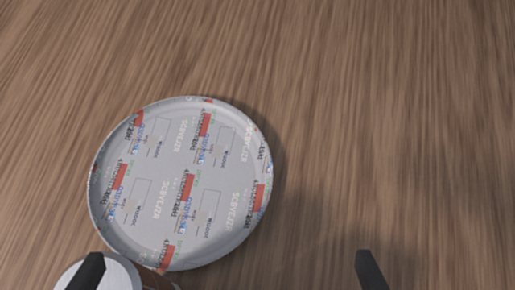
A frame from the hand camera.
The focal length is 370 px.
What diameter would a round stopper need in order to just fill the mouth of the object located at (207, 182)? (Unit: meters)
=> 0.176
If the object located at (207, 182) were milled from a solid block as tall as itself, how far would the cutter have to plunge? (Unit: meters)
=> 0.011
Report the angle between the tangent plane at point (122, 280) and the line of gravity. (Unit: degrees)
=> 90
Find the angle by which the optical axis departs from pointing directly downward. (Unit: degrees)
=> 27
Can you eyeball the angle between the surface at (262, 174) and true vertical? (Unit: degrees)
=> 68
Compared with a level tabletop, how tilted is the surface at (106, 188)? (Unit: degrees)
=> 15
